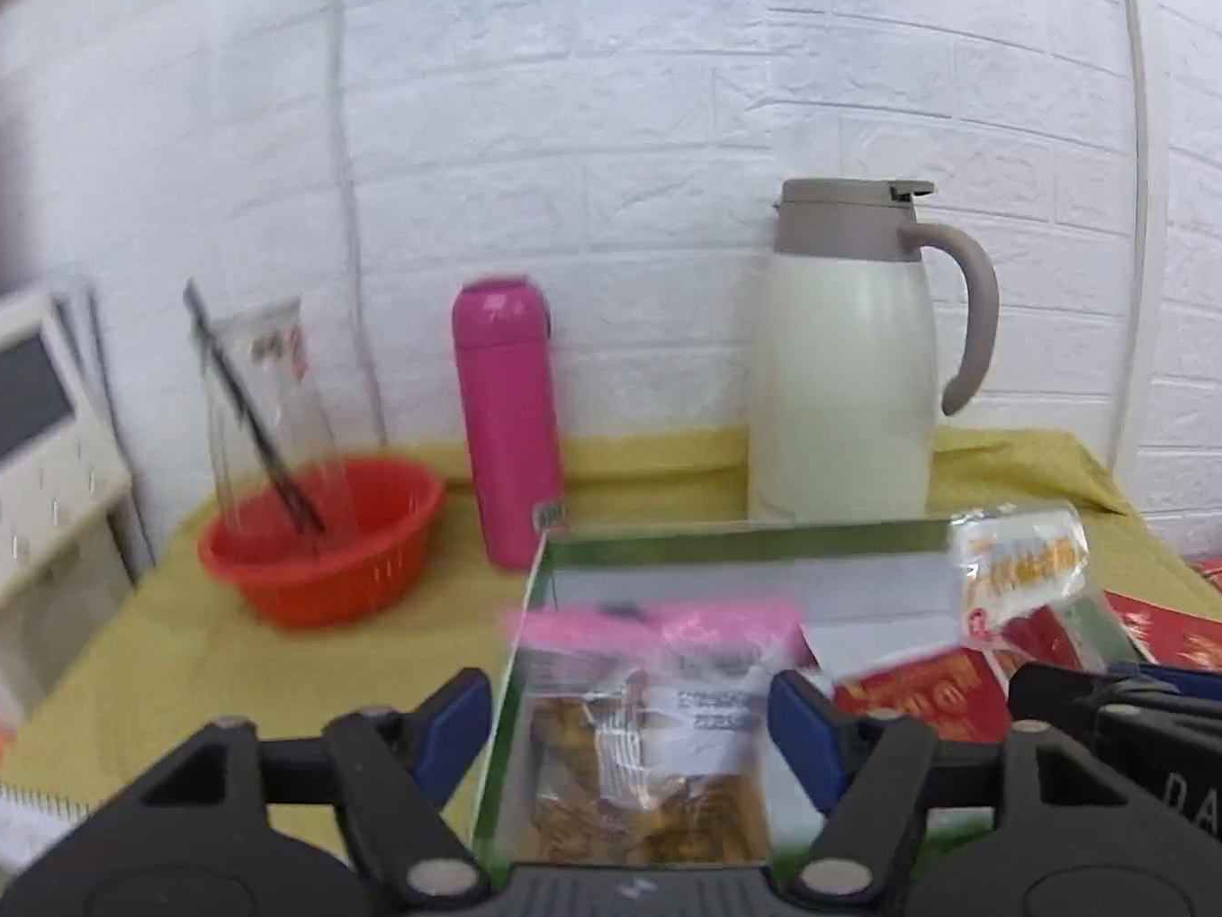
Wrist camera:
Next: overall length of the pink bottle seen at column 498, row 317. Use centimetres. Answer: 19.8 centimetres
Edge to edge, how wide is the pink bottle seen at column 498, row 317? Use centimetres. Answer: 6.1 centimetres
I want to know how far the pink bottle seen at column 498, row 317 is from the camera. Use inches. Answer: 15.9 inches
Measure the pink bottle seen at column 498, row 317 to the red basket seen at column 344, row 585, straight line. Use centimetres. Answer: 19.4 centimetres
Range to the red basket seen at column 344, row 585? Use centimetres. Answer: 38.7 centimetres
